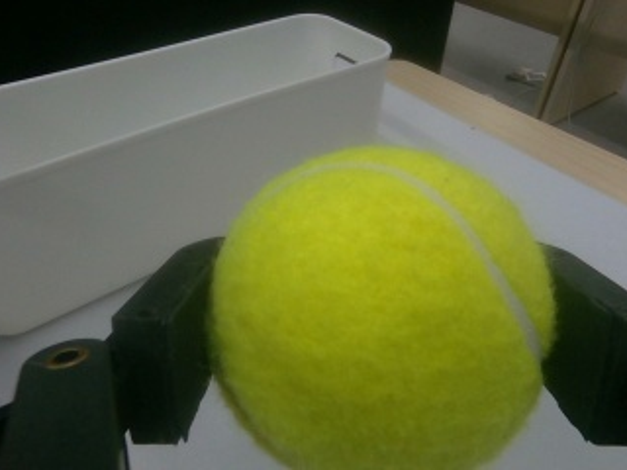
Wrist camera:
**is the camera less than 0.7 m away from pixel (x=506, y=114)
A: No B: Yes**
B

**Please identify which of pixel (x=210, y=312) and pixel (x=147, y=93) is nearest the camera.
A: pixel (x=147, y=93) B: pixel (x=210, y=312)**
B

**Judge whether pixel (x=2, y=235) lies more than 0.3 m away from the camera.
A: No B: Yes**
A

